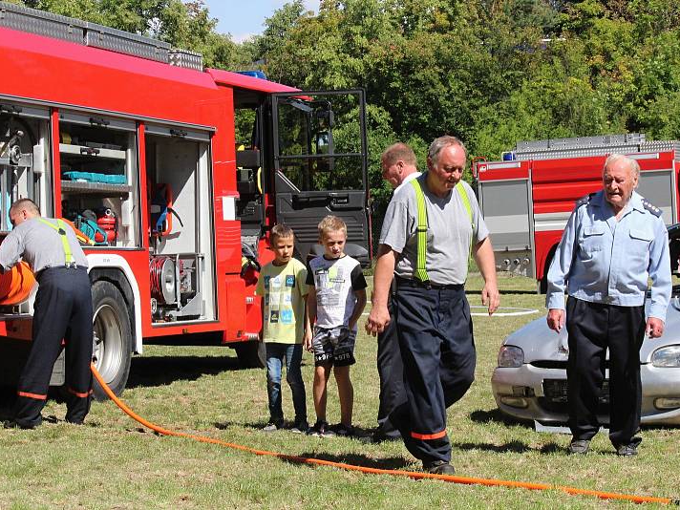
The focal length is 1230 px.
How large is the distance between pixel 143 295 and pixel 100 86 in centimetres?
192

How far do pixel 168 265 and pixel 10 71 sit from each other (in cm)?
283

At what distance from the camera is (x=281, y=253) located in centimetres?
878

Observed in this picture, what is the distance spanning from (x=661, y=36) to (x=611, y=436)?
43268mm

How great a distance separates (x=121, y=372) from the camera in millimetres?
10731

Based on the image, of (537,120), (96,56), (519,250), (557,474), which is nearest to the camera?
(557,474)

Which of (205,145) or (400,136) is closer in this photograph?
(205,145)

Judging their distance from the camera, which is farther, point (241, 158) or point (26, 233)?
point (241, 158)

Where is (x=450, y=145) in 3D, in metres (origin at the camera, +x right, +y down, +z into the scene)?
(0.60, -0.60, 6.70)

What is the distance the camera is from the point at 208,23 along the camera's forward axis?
5013 centimetres

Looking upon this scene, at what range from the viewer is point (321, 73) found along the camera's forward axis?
146 feet

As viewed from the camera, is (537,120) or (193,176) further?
(537,120)

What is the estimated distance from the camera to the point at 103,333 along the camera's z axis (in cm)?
1072

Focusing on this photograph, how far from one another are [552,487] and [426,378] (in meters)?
0.87

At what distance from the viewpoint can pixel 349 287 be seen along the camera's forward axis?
8.30 metres

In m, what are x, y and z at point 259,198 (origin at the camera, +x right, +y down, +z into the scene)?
(-0.90, -0.64, 13.77)

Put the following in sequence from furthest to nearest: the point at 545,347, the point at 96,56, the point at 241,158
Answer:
the point at 241,158
the point at 96,56
the point at 545,347

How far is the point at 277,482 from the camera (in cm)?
668

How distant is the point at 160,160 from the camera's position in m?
12.2

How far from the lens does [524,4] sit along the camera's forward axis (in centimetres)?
6166

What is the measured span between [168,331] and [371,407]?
8.28 feet

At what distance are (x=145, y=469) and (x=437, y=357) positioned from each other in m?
1.92

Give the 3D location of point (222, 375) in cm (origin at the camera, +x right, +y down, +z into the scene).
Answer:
(-124, 127, 1295)
